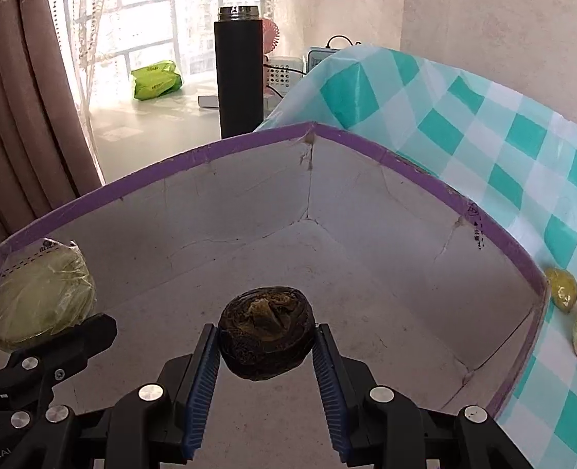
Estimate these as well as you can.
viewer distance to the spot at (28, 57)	36.9 cm.
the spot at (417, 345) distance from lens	24.2 cm.
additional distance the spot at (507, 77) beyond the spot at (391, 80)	32.3 cm.
